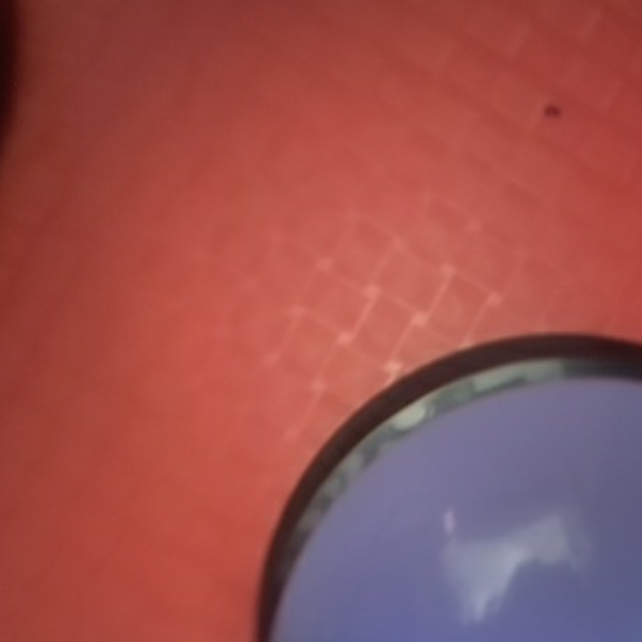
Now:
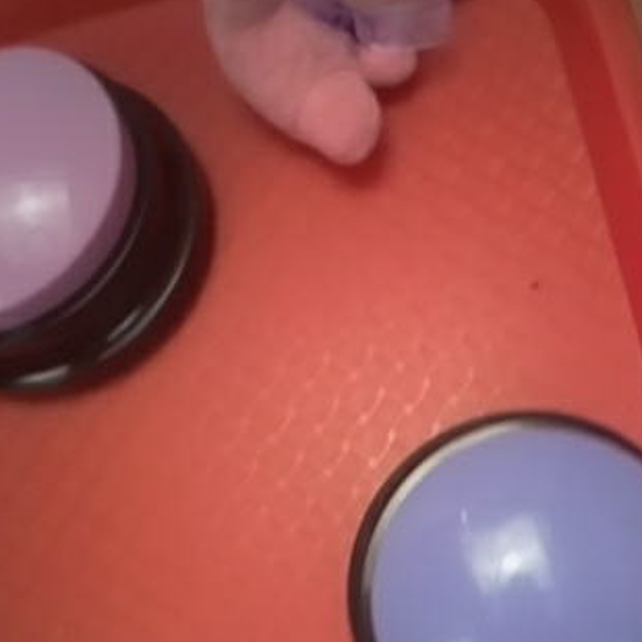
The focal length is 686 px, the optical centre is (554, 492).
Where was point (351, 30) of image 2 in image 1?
out of view
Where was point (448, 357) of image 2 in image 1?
[408, 244]
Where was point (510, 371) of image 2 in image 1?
[515, 265]
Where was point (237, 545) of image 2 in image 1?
[86, 578]
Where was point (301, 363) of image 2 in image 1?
[160, 268]
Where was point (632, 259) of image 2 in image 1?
out of view
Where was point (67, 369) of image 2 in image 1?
out of view
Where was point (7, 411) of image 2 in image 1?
out of view
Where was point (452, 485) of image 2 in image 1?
[404, 510]
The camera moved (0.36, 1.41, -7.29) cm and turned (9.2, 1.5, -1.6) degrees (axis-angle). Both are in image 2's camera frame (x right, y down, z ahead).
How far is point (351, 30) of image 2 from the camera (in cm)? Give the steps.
In image 1: out of view, so can't triangulate
Depth ≈ 16.9 cm
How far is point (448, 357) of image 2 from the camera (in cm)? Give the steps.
In image 1: (408, 244)
Lens distortion: small
Corrected for the turn = (408, 244) rotated by (-9.2, -1.5, 1.6) degrees = (401, 358)
Disparity in x = 401 - 448 = -47 px
Pixels from centre = 401 - 554 = -153 px
Depth = (focal length × move right - pixels from centre × move ahead) / disparity = (686 × 0.36 - (-153) × (-7.29)) / (-47) = (246.96 - 1115.37) / (-47) = -868.41 / (-47) = 18.5 cm
